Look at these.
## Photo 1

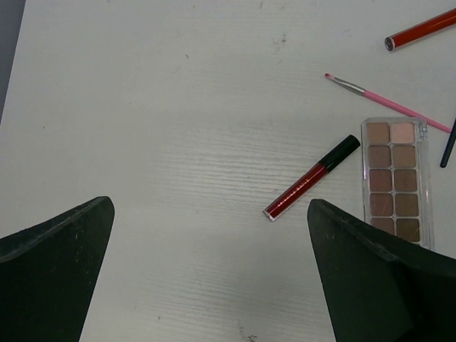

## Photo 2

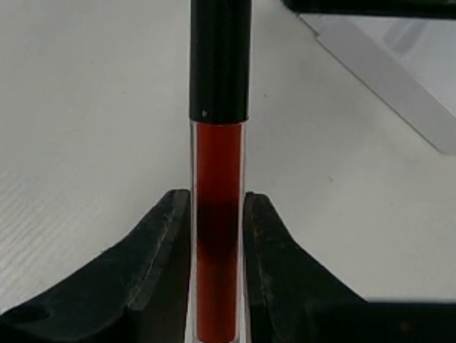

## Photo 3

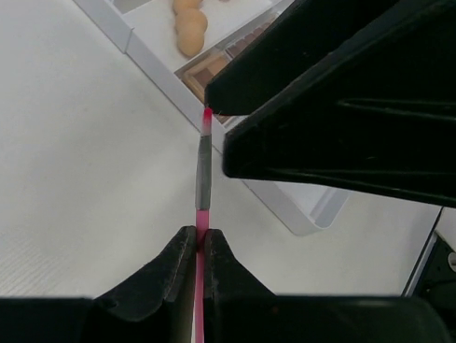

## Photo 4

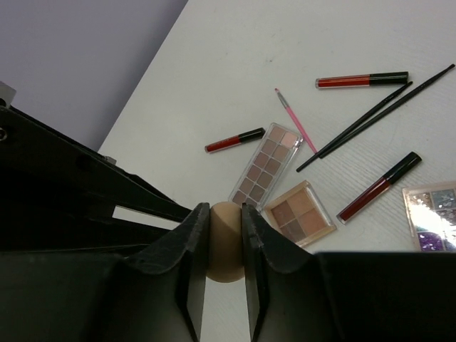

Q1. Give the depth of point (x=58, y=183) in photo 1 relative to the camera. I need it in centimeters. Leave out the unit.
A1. 32.9

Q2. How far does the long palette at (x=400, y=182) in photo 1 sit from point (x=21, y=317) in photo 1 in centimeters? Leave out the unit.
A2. 28.7

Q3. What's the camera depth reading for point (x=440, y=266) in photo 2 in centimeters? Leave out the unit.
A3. 39.0

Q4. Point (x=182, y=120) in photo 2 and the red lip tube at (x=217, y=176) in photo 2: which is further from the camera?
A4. point (x=182, y=120) in photo 2

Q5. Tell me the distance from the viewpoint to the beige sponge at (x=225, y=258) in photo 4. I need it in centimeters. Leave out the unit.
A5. 12.4

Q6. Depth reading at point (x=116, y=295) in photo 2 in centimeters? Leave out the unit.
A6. 8.4

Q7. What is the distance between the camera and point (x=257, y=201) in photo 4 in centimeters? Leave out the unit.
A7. 38.4

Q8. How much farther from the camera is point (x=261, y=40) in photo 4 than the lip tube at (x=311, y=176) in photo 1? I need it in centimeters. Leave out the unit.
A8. 15.9

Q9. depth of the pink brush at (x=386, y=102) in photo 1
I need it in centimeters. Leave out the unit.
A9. 29.7

